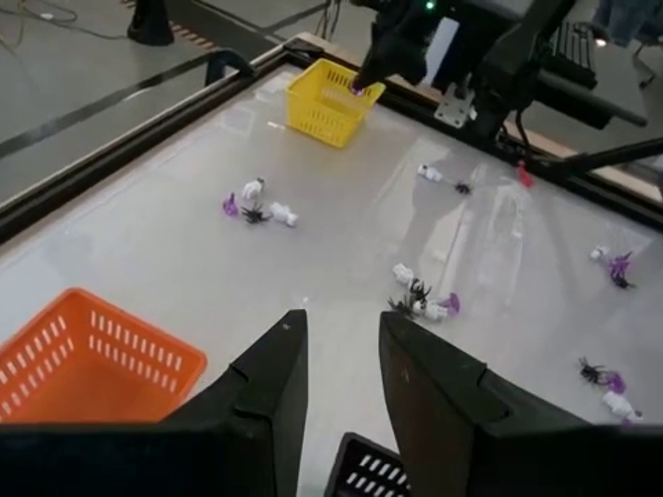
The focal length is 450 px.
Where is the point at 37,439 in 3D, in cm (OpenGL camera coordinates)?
(-2.3, -1.5, -3.4)

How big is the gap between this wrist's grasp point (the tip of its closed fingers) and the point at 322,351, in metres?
0.297

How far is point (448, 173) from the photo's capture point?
683 mm

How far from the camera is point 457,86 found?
88.7cm

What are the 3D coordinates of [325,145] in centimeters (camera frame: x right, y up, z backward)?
(-1.0, 14.6, -63.7)

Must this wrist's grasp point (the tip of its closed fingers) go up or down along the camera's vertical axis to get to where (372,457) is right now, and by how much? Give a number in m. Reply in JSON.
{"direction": "down", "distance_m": 0.119}

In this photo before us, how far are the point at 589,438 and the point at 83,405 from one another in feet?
1.117

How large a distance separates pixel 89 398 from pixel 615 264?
655mm

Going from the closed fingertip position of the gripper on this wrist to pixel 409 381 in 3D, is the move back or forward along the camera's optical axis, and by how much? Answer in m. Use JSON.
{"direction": "back", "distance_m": 0.026}

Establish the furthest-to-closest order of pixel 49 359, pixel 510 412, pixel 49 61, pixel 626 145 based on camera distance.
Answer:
pixel 49 61, pixel 626 145, pixel 49 359, pixel 510 412

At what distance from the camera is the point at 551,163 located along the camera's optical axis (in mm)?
768

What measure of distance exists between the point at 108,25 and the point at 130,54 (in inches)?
13.62

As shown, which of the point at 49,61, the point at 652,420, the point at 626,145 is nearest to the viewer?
the point at 652,420

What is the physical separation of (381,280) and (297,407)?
1.326 ft

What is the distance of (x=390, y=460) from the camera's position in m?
0.293

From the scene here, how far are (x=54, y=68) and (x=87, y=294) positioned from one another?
237.3 cm

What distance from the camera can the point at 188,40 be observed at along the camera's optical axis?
106.83 inches

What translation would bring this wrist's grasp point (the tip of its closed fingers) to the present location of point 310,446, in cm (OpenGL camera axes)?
(-2.0, -13.0, -22.6)

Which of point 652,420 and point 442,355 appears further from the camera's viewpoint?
point 652,420

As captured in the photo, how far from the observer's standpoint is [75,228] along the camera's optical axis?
0.410m

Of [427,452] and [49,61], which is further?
[49,61]

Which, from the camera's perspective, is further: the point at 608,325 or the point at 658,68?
the point at 658,68

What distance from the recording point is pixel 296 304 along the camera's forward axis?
1.397 ft

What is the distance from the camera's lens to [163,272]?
1.328 feet

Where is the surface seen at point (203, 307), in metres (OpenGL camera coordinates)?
(-0.114, -0.052, -0.393)

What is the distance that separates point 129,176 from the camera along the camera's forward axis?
1.578ft

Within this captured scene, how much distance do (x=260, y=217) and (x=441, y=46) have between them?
0.763 metres
